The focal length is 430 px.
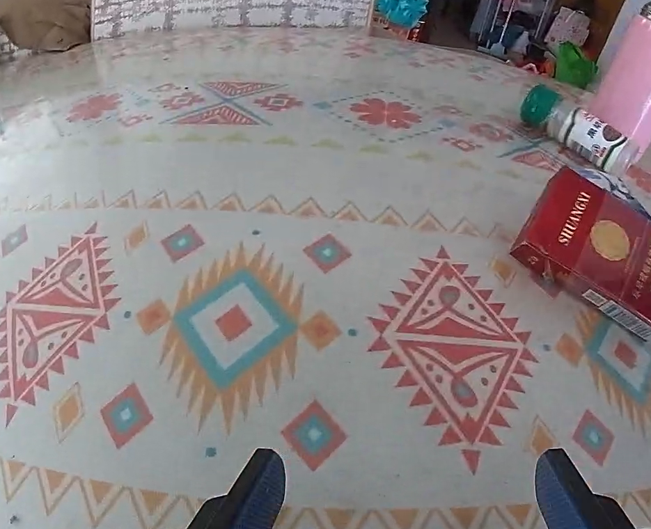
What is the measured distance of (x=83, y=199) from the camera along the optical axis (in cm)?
22.8

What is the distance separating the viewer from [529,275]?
0.672ft

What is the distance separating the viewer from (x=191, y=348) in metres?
0.163

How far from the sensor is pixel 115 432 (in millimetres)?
135

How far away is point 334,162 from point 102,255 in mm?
145

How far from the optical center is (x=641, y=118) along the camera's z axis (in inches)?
11.48

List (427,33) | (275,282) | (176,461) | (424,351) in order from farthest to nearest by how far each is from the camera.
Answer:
(427,33) → (275,282) → (424,351) → (176,461)

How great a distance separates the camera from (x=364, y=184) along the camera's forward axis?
24.7 cm

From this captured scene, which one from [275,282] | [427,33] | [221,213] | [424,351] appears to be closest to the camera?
[424,351]

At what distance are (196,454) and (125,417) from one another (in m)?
0.032

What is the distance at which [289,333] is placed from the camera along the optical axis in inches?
6.71

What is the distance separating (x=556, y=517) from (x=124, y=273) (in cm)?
19.6

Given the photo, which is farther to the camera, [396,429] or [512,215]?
[512,215]

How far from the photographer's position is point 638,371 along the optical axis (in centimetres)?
16.5

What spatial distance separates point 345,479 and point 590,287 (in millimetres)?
145

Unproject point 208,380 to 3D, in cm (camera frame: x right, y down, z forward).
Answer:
(-4.5, 4.2, 15.3)

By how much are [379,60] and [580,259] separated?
33.0 centimetres

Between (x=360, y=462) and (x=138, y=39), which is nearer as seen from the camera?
(x=360, y=462)

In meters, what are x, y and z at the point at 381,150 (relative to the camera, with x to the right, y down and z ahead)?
(0.035, -0.076, 0.277)

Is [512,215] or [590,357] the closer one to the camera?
[590,357]

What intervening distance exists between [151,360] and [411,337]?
10.7cm

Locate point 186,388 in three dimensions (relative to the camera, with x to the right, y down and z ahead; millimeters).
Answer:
(-53, 44, 150)

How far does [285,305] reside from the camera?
180mm
